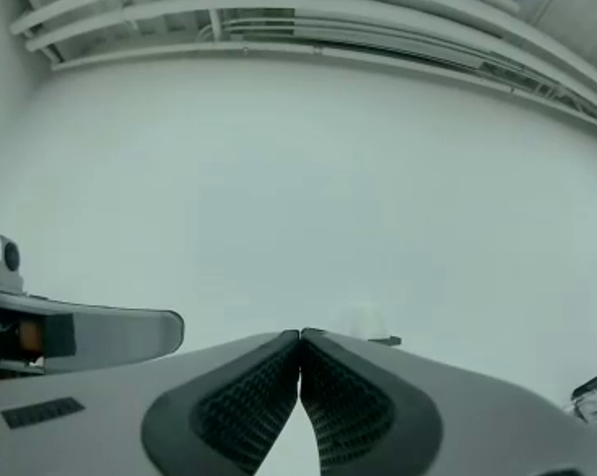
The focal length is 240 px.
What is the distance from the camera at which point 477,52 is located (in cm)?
106.2

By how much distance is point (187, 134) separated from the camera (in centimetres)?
96.5

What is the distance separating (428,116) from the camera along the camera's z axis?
3.621 feet

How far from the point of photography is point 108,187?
87.3 centimetres

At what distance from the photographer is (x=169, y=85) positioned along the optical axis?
1.05 m

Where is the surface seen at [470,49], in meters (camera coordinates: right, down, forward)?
(1.081, -1.131, 1.053)

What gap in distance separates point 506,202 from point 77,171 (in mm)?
2050

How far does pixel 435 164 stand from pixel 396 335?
758 millimetres

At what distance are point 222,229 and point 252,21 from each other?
1.12m

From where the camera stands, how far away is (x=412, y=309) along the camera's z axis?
0.81 meters

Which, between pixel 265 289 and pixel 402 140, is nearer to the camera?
pixel 265 289

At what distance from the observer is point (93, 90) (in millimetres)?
1035

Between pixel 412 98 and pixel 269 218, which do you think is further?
pixel 412 98

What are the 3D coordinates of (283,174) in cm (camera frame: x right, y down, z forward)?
(-5.8, -24.5, 92.7)

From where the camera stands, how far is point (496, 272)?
86.6 centimetres

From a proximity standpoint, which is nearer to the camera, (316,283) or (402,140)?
(316,283)

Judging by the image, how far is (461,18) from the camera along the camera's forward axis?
2.768ft

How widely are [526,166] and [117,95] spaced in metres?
2.35

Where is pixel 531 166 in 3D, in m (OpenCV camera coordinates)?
(1.374, -0.373, 1.076)

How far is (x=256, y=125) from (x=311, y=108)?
0.28 meters

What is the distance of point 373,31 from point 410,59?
0.29 meters
